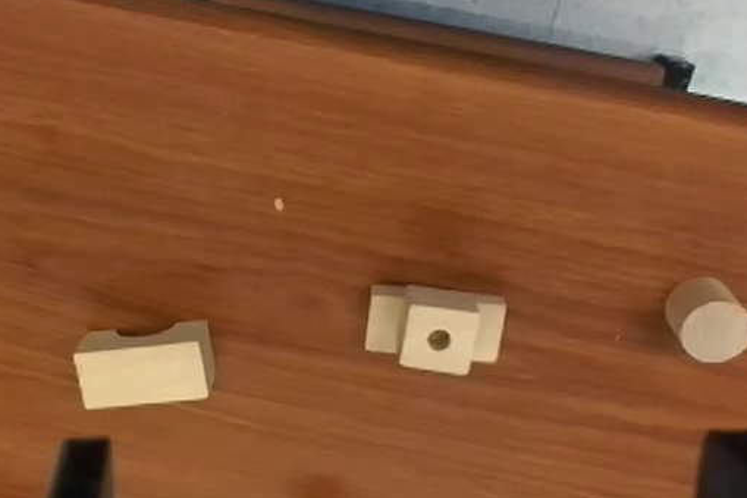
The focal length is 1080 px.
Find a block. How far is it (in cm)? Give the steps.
Pixel: (151, 369)
Opposite edges: (76, 374), (213, 358)
Apparent size = √((213 - 76)² + (374 - 358)²) = 138 px
Physical size ≈ 6.7 cm
Distance = focal length × physical size / apparent size = 1080 × 6.7 / 138 = 52.4 cm
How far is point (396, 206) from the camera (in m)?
0.49
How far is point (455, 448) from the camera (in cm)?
53.5
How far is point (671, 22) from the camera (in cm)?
117.9
